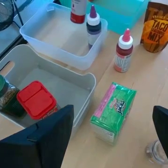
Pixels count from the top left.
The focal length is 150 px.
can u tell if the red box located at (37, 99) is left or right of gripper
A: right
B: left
B: left

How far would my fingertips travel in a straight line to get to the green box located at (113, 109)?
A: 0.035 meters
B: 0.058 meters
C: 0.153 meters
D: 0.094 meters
D: 0.094 meters

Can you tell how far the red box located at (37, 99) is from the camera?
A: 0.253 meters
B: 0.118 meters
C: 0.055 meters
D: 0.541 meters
A: 0.253 meters

